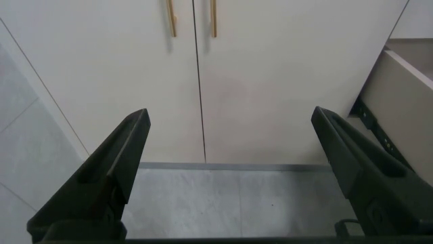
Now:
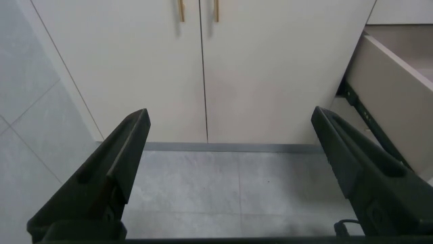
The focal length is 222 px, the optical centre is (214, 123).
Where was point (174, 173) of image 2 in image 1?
[170, 195]
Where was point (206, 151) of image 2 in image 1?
[204, 169]
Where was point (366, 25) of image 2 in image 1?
[389, 38]
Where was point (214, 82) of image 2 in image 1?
[212, 101]
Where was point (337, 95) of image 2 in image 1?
[351, 114]
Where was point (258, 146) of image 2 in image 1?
[261, 164]
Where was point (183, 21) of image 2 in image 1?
[174, 35]
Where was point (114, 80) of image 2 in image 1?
[98, 100]
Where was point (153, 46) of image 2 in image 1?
[142, 63]
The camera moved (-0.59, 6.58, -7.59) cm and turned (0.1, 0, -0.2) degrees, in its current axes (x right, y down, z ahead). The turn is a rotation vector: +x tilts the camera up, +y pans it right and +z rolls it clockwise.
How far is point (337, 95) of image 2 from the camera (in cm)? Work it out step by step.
In image 1: (351, 114)
Lens distortion: small
Corrected for the turn = (351, 114) rotated by (-0.1, 0, 0.2) degrees = (351, 115)
Shift in y = 115 - 95 = 20 px
Pixels from centre = 115 - 123 = -8 px
Depth = (focal length * move down - pixels from centre * move ahead) / shift = (222 * 6.58 - (-8) * (-7.59)) / 20 = (1460.76 - 60.72) / 20 = 1400.04 / 20 = 70.0 cm
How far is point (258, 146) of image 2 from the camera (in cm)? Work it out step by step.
In image 1: (261, 164)
Lens distortion: small
Corrected for the turn = (261, 164) rotated by (-0.1, 0, 0.2) degrees = (261, 165)
Shift in y = 165 - 146 = 19 px
Pixels from centre = 165 - 123 = 42 px
Depth = (focal length * move down - pixels from centre * move ahead) / shift = (222 * 6.58 - 42 * (-7.59)) / 19 = (1460.76 - (-318.78)) / 19 = 1779.54 / 19 = 93.7 cm
